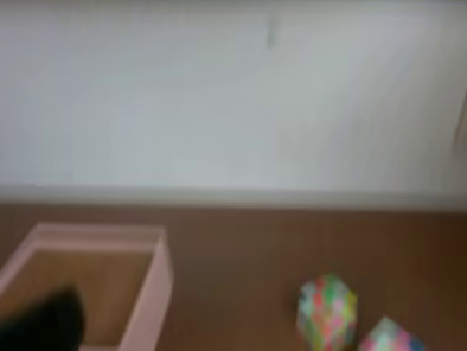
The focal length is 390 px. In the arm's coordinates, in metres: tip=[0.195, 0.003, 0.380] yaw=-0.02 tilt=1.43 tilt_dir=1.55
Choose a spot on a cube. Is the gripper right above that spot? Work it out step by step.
Cube: pixel (326, 316)
Where the gripper would land: below the picture
Error right in the picture: about 0.072 m
Error up in the picture: about 0.240 m
Picture right, in the arm's axes = (cos(yaw), sin(yaw)) = (cos(-0.02), sin(-0.02)) = (1.000, -0.020)
Picture up, in the arm's axes = (-sin(yaw), cos(yaw)) = (0.020, 1.000)
Move = error right * picture right + error up * picture up = 0.072 * (1.000, -0.020) + 0.240 * (0.020, 1.000) = (0.077, 0.239) m
New position = tip + move = (0.195, 0.003) + (0.077, 0.239) = (0.272, 0.242) m
Length of the move = sqrt(0.077^2 + 0.239^2) = 0.251 m
Lined up (within 0.02 m)? 0.251 >= 0.02, so no
